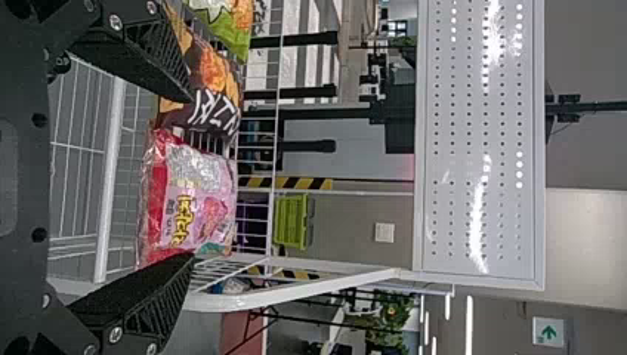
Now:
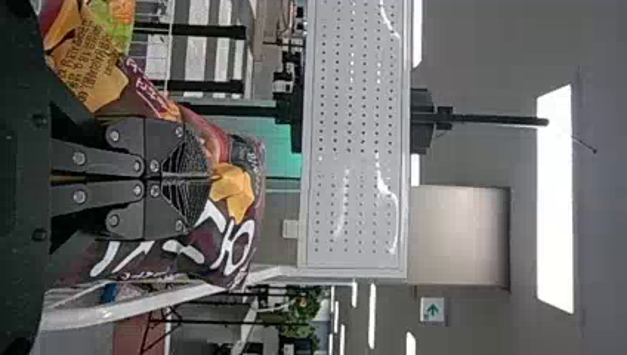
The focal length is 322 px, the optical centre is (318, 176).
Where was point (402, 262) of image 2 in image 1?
[539, 272]
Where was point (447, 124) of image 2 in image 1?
[573, 116]
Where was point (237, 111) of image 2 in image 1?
[329, 114]
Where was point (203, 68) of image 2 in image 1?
[294, 76]
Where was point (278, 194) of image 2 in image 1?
[372, 197]
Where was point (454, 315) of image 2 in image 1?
[578, 341]
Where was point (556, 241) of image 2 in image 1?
out of view
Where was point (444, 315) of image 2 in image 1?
[564, 340]
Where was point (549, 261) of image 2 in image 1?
out of view
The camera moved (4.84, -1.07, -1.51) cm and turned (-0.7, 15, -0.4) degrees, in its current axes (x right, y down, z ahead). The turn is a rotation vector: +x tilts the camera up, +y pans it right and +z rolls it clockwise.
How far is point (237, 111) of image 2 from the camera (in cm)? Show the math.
Match in image 1: (329, 114)
Lens distortion: small
Corrected for the turn = (329, 114) rotated by (0.7, -15, 0.4) degrees = (244, 108)
Parallax in x = 244 - 237 = 7 px, too small to triangulate
Depth by eye ≈ 152.0 cm
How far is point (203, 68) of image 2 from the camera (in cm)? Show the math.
Match in image 1: (294, 76)
Lens distortion: small
Corrected for the turn = (294, 76) rotated by (0.7, -15, 0.4) degrees = (206, 65)
Parallax in x = 206 - 203 = 3 px, too small to triangulate
Depth by eye ≈ 368.9 cm
